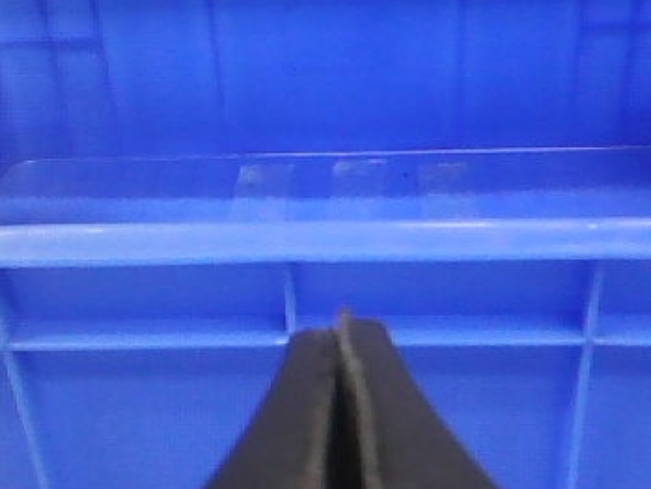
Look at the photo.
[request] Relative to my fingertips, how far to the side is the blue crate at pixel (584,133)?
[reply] right: 148 mm
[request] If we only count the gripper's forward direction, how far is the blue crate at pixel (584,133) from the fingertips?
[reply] approx. 408 mm
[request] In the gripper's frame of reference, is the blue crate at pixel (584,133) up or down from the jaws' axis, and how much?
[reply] down: 111 mm
